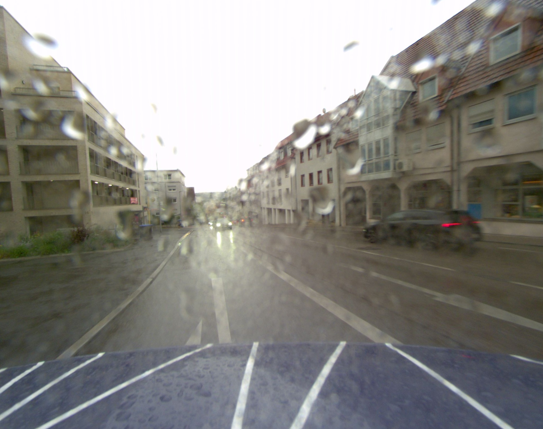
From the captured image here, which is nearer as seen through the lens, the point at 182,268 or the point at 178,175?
the point at 182,268

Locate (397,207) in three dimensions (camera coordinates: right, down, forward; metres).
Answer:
(10.28, -0.60, 21.87)

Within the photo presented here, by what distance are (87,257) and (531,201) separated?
71.0 feet

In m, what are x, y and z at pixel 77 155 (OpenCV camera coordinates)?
(-18.22, -5.50, 23.12)

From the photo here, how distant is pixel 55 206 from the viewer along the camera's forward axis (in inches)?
896

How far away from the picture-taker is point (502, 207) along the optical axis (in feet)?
47.2

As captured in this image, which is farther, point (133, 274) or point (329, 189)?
point (329, 189)

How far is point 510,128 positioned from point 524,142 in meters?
0.81

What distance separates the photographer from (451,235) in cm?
826

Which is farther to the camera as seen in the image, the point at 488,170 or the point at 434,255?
the point at 488,170

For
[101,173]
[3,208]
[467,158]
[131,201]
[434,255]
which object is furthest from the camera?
[131,201]

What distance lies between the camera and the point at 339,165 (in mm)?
22691

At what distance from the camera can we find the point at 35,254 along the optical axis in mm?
11527

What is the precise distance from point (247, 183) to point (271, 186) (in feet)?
63.3

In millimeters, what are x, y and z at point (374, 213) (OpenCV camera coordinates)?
(8939, -80, 23084)

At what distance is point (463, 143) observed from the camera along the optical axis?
43.2ft

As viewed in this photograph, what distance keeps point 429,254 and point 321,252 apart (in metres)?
3.52

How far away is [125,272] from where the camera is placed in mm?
7829

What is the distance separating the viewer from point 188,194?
7786 centimetres

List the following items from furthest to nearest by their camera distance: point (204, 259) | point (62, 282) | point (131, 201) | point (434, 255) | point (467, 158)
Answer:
point (131, 201) > point (467, 158) > point (204, 259) > point (434, 255) > point (62, 282)

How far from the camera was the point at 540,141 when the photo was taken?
10581 millimetres

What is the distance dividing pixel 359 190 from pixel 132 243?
1841cm

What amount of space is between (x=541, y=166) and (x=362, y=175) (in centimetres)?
959
